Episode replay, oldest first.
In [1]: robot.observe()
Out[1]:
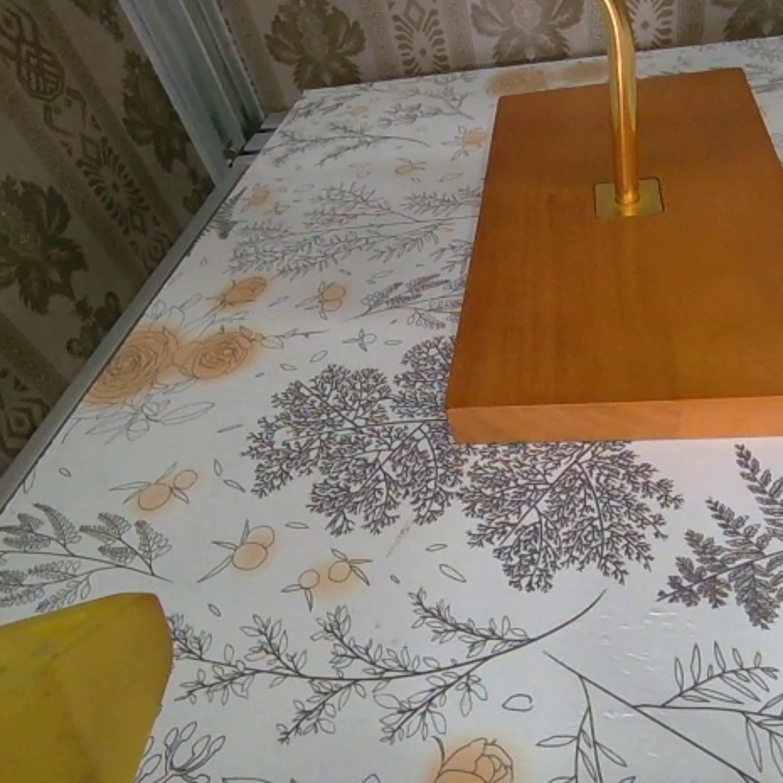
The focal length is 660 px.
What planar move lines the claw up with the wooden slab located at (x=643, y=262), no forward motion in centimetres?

right by 5.5 and up by 0.8

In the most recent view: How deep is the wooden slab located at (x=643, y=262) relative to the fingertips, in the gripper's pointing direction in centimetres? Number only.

15.7

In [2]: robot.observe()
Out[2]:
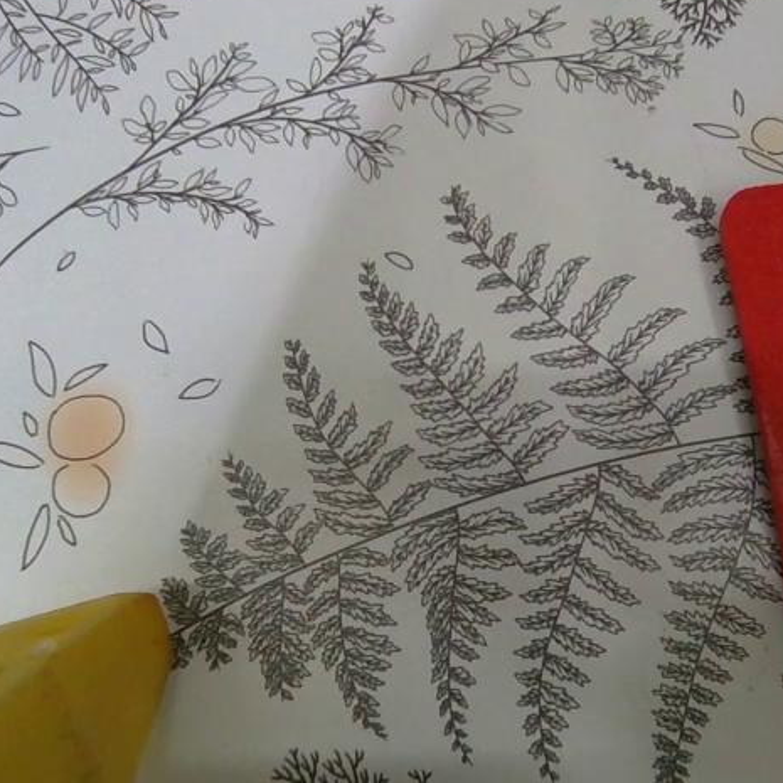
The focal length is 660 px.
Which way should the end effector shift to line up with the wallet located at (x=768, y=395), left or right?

right

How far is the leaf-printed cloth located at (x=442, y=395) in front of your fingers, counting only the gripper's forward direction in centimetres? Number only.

2.5

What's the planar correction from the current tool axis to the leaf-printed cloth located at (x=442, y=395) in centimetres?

left by 0.8 and up by 2.3

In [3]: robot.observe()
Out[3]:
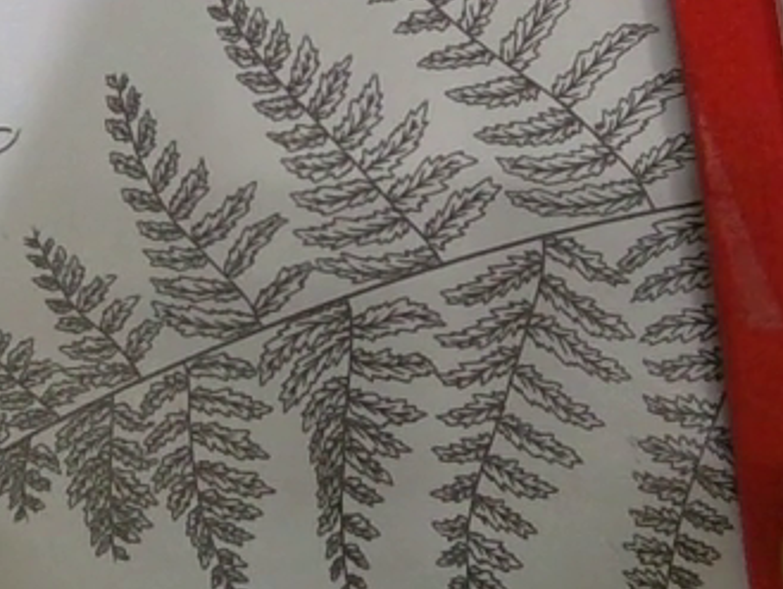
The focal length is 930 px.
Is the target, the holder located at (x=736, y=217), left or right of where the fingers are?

right

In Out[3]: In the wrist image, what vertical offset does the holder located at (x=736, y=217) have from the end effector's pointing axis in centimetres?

up by 2.5

